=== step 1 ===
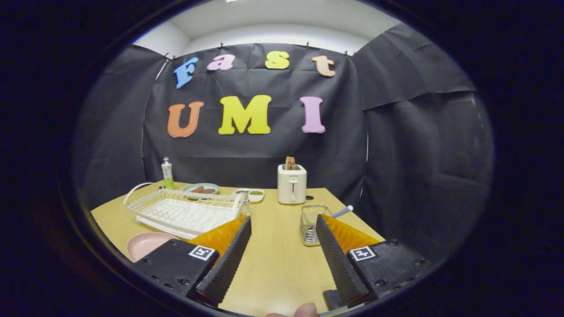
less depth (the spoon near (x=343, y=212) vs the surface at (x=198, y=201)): the spoon near (x=343, y=212)
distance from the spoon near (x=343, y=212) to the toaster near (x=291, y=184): 32.5 cm
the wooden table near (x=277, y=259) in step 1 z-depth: 23.5 cm
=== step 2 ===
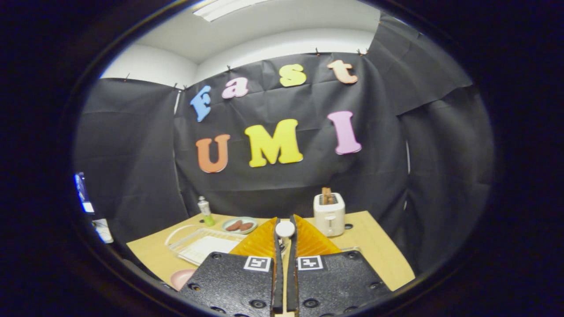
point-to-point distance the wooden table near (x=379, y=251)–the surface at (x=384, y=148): 74.6 cm
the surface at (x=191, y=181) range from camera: 96.4 cm
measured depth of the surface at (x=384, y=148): 78.3 cm
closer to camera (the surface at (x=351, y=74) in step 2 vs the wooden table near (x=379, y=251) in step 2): the wooden table near (x=379, y=251) in step 2
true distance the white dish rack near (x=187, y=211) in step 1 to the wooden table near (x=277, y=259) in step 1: 38.6 cm
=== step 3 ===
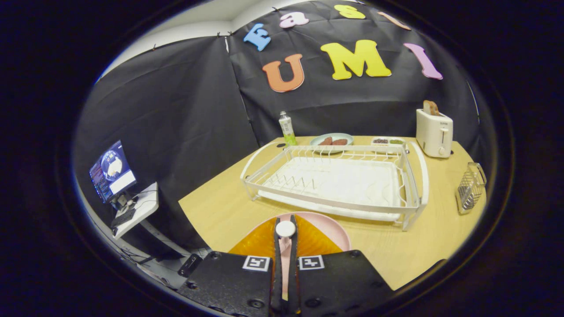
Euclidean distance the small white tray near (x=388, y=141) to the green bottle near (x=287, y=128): 48.8 cm
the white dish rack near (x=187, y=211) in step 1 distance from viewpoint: 40.0 cm
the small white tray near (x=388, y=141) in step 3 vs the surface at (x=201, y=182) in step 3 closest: the small white tray near (x=388, y=141) in step 3
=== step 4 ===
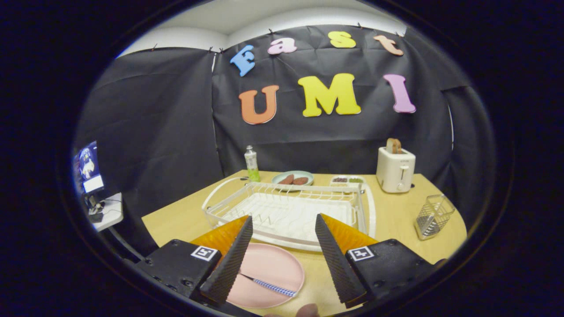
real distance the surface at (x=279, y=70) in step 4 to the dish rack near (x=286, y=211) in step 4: 97.7 cm
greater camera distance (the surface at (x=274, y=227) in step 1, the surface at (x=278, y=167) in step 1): the surface at (x=278, y=167) in step 1
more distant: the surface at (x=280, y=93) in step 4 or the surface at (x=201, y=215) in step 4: the surface at (x=280, y=93) in step 4
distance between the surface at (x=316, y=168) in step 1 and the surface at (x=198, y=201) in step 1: 77.7 cm
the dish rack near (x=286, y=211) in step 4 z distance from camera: 41.6 cm
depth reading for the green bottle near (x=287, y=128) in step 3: 65.9 cm
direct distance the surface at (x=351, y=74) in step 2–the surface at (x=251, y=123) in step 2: 89.6 cm
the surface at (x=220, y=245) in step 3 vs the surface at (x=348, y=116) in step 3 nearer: the surface at (x=220, y=245) in step 3
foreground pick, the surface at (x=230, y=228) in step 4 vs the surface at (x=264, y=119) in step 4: the surface at (x=230, y=228) in step 4
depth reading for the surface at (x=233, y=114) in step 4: 96.0 cm
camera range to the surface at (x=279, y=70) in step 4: 79.0 cm
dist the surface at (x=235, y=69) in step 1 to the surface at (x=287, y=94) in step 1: 48.6 cm
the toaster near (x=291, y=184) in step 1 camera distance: 58.4 cm
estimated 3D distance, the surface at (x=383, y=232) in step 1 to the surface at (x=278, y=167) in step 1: 86.9 cm
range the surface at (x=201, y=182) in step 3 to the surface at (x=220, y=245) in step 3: 70.4 cm
